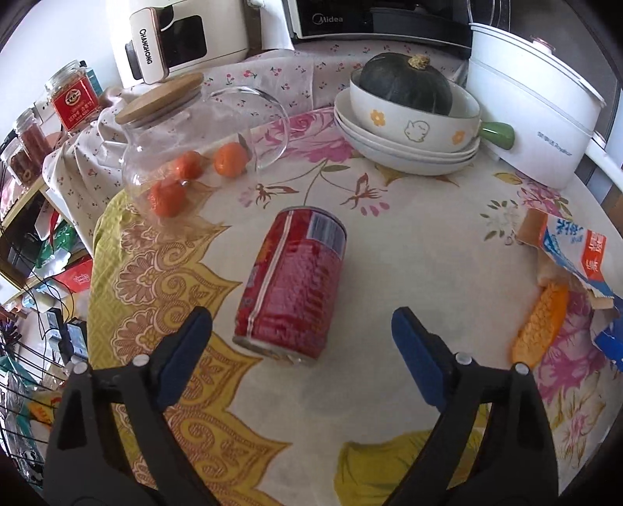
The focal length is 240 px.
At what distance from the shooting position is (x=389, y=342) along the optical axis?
137 mm

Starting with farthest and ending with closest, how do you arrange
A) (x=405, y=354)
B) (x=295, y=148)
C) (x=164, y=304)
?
(x=295, y=148), (x=164, y=304), (x=405, y=354)

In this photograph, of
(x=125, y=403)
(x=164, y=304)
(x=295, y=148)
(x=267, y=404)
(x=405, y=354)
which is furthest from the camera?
(x=295, y=148)

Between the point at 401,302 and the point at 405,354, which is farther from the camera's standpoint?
the point at 401,302

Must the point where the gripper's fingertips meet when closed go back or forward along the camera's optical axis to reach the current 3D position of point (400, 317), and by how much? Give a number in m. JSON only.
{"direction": "back", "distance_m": 0.028}

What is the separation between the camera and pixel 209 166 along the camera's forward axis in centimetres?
24.5

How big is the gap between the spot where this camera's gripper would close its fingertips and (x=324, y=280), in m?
0.02

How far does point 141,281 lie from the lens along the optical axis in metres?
0.18

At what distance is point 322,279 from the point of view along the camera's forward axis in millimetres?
123

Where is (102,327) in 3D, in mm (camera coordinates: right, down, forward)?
(-189, 78, 159)

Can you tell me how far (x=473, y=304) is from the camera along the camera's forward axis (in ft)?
0.46

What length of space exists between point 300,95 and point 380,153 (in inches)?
7.20

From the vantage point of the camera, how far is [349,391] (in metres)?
0.12

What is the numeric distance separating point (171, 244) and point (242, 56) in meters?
0.31

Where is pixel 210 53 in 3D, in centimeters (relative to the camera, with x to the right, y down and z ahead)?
(-13.4, -28.4, 25.2)

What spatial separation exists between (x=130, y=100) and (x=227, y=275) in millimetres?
325

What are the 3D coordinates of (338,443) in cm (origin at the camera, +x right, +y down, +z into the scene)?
(2.2, 11.6, 10.4)

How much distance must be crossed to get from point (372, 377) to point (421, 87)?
231 mm

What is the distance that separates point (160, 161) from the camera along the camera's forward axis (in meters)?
0.17

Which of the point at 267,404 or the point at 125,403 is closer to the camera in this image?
the point at 125,403

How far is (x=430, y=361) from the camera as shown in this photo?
0.231ft

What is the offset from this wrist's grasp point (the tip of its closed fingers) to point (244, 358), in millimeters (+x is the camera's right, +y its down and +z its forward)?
(-37, 40, 11)

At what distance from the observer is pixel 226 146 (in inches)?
9.06

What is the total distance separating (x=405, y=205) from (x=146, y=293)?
0.24 meters

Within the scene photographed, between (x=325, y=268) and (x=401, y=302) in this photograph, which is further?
(x=401, y=302)

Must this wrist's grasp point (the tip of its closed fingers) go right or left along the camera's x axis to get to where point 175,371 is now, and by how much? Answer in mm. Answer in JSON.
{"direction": "left", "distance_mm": 45}

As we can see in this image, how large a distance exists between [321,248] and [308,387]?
0.09 metres
